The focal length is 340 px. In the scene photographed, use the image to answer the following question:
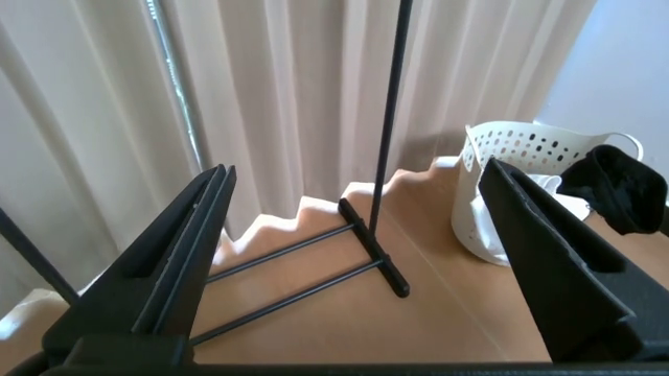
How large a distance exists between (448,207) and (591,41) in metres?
0.798

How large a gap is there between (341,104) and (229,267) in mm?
606

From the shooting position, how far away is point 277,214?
1.164 metres

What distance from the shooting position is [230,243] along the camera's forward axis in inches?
43.73

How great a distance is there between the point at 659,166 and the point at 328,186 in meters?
1.147

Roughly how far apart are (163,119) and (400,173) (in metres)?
0.915

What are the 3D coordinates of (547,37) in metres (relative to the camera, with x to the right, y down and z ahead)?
(0.781, -0.548, 1.225)

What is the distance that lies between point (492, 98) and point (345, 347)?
1.056 m

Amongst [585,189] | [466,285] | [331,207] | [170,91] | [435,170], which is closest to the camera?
[170,91]

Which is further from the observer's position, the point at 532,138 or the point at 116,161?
the point at 532,138

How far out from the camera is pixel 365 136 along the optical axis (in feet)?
3.840

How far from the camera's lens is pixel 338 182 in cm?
118.0

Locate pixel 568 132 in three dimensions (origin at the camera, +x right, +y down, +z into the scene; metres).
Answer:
(0.744, -0.176, 1.064)

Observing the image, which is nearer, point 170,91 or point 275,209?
point 170,91

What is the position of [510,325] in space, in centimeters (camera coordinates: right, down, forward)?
(50.1, 38.5, 94.7)

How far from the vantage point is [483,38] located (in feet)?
3.532

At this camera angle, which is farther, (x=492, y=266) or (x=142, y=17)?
(x=492, y=266)

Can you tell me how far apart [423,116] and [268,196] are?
23.80 inches

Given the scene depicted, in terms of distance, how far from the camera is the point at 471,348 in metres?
0.901

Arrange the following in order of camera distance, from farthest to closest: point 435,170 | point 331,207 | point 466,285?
1. point 435,170
2. point 331,207
3. point 466,285

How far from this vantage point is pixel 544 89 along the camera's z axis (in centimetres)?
139.9

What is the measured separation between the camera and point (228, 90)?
82.3 cm

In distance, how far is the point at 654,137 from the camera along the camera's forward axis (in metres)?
1.161
